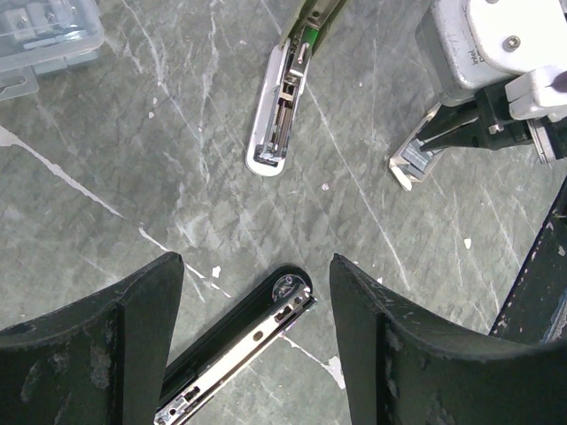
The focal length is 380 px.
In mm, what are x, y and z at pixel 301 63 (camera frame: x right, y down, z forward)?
(13, -107, 274)

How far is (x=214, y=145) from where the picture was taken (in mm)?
285

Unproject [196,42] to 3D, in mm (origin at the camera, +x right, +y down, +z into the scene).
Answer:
(-66, -127, 284)

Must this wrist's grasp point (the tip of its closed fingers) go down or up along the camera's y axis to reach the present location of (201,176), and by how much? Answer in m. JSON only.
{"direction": "up", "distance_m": 0.045}

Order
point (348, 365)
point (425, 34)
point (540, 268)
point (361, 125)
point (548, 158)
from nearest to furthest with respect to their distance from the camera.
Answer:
point (348, 365)
point (425, 34)
point (548, 158)
point (361, 125)
point (540, 268)

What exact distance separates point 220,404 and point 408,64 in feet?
1.089

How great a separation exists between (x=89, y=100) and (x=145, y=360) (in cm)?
21.2

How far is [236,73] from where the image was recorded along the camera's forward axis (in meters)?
0.294

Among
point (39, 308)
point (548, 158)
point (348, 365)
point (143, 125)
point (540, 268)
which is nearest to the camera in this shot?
point (348, 365)

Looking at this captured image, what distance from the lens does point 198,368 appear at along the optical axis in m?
0.252

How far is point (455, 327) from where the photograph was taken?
81 millimetres

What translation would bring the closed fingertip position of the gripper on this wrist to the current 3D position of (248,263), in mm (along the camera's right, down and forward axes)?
(-15, 20, 141)

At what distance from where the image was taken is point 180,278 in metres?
0.143

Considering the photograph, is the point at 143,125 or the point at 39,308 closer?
the point at 39,308

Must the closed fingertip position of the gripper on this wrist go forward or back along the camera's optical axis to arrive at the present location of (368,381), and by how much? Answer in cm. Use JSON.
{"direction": "back", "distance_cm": 6.0}

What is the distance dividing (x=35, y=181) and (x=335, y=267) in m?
0.210

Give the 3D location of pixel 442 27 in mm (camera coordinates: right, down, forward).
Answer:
(63, -73, 153)

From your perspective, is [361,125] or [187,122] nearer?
[187,122]

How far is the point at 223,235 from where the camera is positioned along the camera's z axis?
11.16 inches

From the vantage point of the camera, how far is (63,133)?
247mm

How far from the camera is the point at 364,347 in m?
0.094

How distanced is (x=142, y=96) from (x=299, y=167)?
0.129 m

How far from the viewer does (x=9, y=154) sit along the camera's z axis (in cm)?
23.5

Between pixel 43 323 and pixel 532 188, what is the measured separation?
1.509ft

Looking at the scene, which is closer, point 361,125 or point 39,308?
point 39,308

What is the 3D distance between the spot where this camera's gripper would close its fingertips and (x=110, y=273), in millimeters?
150
